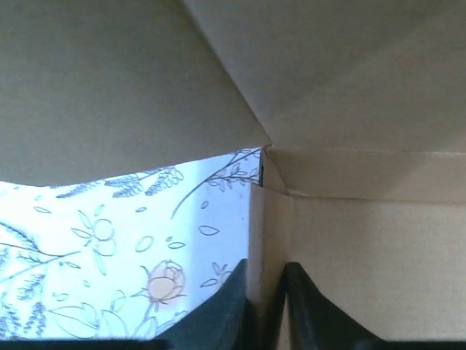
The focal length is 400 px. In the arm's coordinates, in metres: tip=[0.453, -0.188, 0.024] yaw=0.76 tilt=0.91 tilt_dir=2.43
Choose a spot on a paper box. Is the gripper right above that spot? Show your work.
Paper box: pixel (453, 115)
Going straight down, the gripper lands at: (272, 270)
Gap right in the picture ≈ 0.054 m
Gap up in the picture ≈ 0.044 m
Picture right, in the arm's axes = (cos(yaw), sin(yaw)) = (cos(0.76), sin(0.76)) = (0.725, 0.689)
Picture up, in the arm's axes = (-sin(yaw), cos(yaw)) = (-0.689, 0.725)
Move = gap right × picture right + gap up × picture up = 0.054 × (0.725, 0.689) + 0.044 × (-0.689, 0.725) = (0.009, 0.069) m
Goal = tip + move = (0.453, -0.188) + (0.009, 0.069) = (0.462, -0.119) m
Distance to move = √(0.009² + 0.069²) = 0.070 m
Lined up (within 0.02 m)? 0.070 ≥ 0.02, so no
